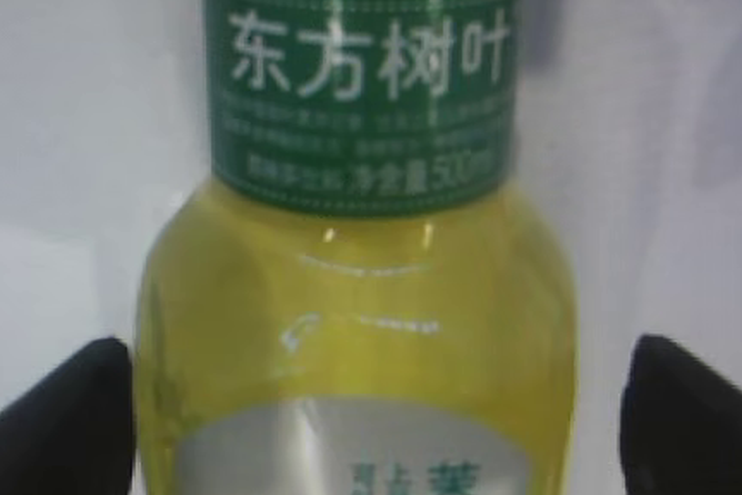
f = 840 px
[request] Which way and how far, horizontally and vertically, to line the fingers up with the bottle located at (354,342) (centimeters)? Round it. Format: JSON Positive means right and down.
[reply] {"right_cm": 0, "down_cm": -2}
[request] How far does the camera sit from the bottle located at (354,342) (centimeters)? Round it. Format: JSON
[reply] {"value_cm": 10}
